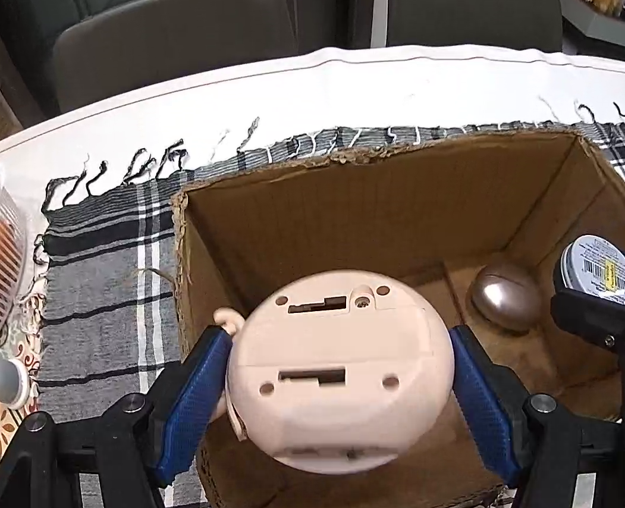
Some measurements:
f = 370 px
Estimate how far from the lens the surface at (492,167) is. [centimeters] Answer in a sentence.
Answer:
Along the camera's viewing axis, the surface at (492,167) is 18.3 cm out.
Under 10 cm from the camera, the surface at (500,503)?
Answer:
No.
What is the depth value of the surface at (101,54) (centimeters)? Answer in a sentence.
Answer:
The distance from the camera to the surface at (101,54) is 40.6 cm.
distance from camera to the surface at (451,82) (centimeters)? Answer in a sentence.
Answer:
The surface at (451,82) has a depth from the camera of 41.7 cm.
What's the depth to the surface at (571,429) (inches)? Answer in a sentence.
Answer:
From the lens, the surface at (571,429) is about 2.3 in away.
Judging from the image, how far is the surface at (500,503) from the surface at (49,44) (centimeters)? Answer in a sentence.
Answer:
The segment joining the surface at (500,503) and the surface at (49,44) has a length of 181.3 cm.
